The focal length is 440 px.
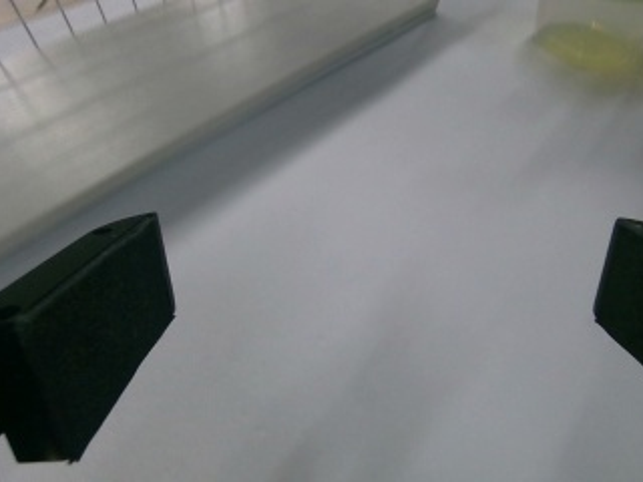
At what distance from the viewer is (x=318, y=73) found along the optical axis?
0.986 ft

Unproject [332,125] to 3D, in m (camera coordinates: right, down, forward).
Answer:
(0.007, -0.073, 0.276)

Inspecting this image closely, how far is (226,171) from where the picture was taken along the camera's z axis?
9.92 inches

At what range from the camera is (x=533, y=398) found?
168 mm

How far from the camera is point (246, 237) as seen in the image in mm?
222

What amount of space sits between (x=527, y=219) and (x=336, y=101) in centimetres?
14.5

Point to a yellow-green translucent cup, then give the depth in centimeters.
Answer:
(599, 33), 29.6 centimeters

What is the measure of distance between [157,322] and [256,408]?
96mm

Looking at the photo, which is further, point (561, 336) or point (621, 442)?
point (561, 336)

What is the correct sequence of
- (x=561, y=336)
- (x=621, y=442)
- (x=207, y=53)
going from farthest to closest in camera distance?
(x=207, y=53), (x=561, y=336), (x=621, y=442)

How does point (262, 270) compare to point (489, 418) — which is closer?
point (489, 418)

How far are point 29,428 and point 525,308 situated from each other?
0.613 feet

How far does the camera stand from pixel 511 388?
0.17 m

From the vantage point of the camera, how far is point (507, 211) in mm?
230

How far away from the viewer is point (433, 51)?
33.0 centimetres

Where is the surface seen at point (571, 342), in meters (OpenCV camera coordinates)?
(0.109, 0.044, 0.182)

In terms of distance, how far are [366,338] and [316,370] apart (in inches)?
1.00

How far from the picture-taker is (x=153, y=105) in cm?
26.8
